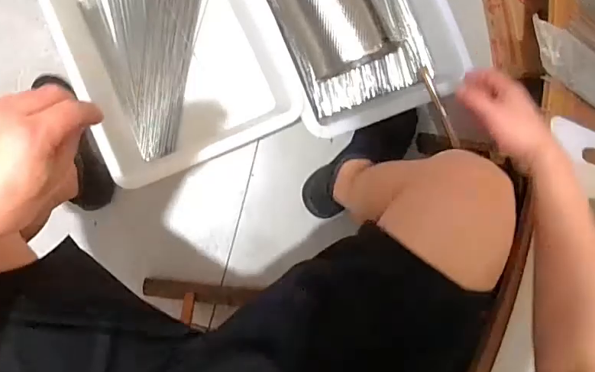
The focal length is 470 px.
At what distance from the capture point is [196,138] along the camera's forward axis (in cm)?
80.0

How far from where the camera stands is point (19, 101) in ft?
0.909

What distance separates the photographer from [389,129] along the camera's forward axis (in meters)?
0.837

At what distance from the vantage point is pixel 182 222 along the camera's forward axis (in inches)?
32.57

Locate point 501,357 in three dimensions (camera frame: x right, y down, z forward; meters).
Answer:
(0.308, 0.226, 0.596)

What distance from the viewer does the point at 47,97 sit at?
0.925 ft

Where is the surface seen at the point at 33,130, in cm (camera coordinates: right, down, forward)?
(-16.0, -3.6, 25.6)

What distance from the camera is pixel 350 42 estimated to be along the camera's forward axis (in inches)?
27.48

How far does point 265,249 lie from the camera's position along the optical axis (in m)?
0.852

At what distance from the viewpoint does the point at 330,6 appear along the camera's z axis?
0.689 metres

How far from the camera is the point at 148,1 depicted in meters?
0.784
